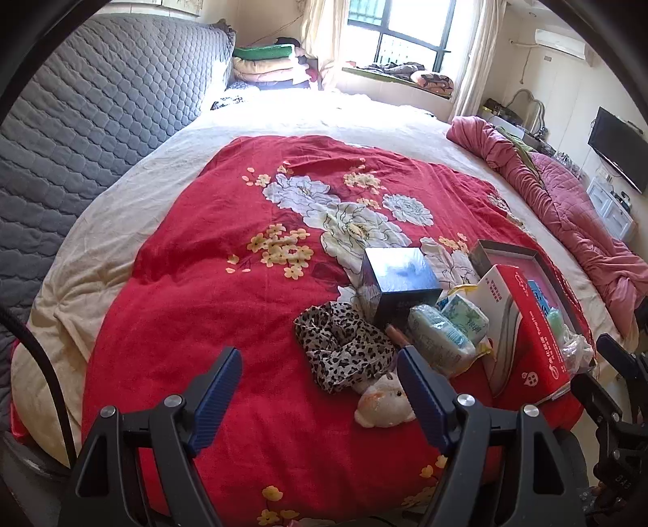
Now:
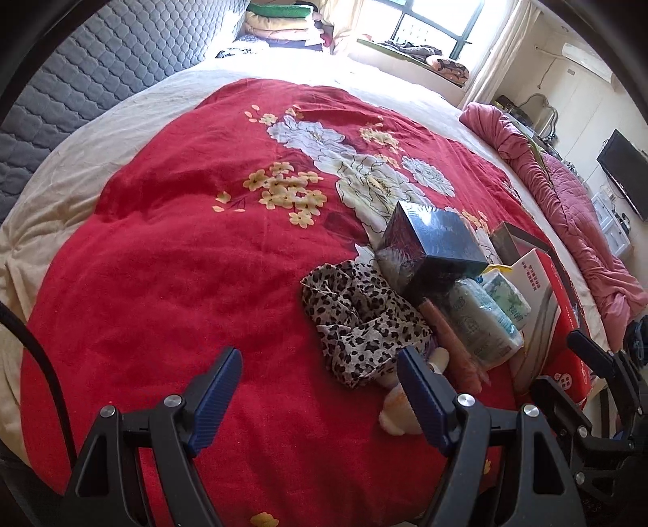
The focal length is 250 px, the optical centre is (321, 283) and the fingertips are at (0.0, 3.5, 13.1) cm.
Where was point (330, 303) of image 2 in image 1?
[314, 335]
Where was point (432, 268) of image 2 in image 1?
[391, 300]
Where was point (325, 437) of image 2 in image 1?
[314, 430]
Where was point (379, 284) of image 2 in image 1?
[352, 317]
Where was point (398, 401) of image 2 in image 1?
[365, 402]
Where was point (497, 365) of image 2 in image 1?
[462, 371]
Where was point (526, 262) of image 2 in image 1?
[489, 278]
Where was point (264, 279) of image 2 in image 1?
[268, 322]
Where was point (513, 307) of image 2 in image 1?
[471, 321]
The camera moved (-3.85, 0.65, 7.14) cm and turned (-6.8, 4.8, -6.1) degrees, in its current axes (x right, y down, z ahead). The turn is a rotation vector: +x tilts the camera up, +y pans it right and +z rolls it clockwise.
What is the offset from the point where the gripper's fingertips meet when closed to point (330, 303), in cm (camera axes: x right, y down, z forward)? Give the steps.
Match in image 1: (314, 335)
Lens distortion: small
With the camera's turn undone = (314, 335) rotated by (6.8, -4.8, 6.1) degrees = (289, 303)
Disparity in x = 289 − 330 = -41 px
Pixels from centre = 289 − 321 = -32 px
Depth = (focal length × move right − pixels from centre × move ahead) / disparity = (250 × (-3.85) − (-32) × 7.14) / (-41) = (-962.5 − (-228.48)) / (-41) = -734.02 / (-41) = 17.9 cm
Right of the camera = (x − centre x) × depth / focal length = (330 − 321) × 17.9 / 250 = 0.6 cm
Down from the camera = (y − centre y) × depth / focal length = (303 − 283) × 17.9 / 250 = 1.4 cm
Offset = (right, down, depth) − fingertips = (0.6, 1.4, 17.9) − (0.0, 3.5, 13.1) = (0.6, -2.1, 4.8) cm
If I closed now, would that point be between the fingertips? no
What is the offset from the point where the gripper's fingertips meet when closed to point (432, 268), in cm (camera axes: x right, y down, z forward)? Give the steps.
Match in image 1: (391, 300)
Lens distortion: too large to triangulate
Estimated depth ≈ 18.2 cm
Right of the camera ≈ 8.7 cm
Down from the camera ≈ -1.2 cm
Offset = (right, down, depth) − fingertips = (8.7, -1.2, 18.2) − (0.0, 3.5, 13.1) = (8.7, -4.7, 5.1) cm
If I closed now, would that point be between the fingertips? no
